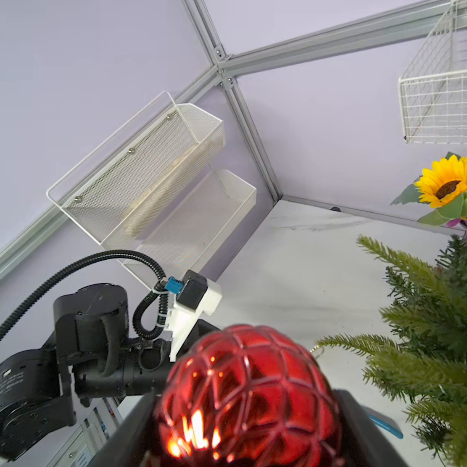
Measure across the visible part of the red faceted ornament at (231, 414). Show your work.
Physical size ≈ 5.0 cm
Edge pixels: (154, 414), (339, 414)
Size in the image = 339 - 154 = 185 px
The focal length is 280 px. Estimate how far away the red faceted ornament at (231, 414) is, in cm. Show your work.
Distance from the camera = focal length × physical size / size in the image = 280 × 5.0 / 185 = 7.6 cm
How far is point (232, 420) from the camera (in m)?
0.070
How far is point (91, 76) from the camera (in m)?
0.522
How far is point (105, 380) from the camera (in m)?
0.302
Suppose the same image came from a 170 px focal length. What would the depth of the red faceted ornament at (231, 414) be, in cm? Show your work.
Distance from the camera = focal length × physical size / size in the image = 170 × 5.0 / 185 = 4.6 cm
